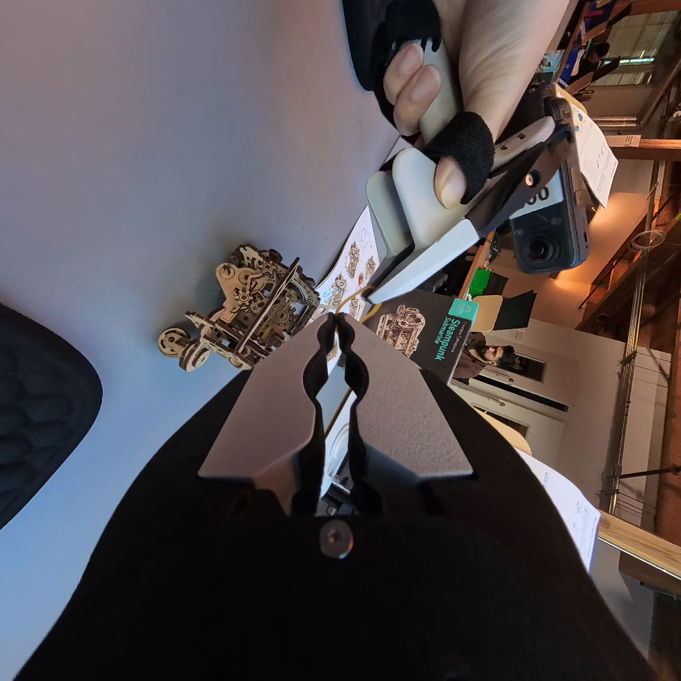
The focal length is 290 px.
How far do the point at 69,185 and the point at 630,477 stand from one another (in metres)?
5.150

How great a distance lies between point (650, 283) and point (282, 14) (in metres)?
7.303

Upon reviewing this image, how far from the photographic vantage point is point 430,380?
0.091m

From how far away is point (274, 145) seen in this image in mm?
232

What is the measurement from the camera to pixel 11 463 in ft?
0.455

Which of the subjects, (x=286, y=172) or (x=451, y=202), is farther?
(x=286, y=172)

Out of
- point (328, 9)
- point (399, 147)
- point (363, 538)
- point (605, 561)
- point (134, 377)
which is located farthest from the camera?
point (605, 561)

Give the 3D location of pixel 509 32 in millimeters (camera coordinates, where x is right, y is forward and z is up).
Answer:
(75, 128, 138)

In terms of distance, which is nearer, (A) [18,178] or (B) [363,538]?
(B) [363,538]

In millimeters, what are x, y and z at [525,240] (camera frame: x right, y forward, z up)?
(145, 224, 78)

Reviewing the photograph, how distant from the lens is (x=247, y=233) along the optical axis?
23.7 centimetres

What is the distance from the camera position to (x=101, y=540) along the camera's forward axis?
0.054 meters

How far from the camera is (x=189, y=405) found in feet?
0.793

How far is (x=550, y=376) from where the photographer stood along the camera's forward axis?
4.497m

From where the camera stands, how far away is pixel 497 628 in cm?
4.1

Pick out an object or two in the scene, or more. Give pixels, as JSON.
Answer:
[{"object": "thin yellow elastic band", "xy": [345, 307]}]

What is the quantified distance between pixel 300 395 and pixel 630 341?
19.611 feet

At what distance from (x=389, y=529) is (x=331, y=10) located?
363 mm
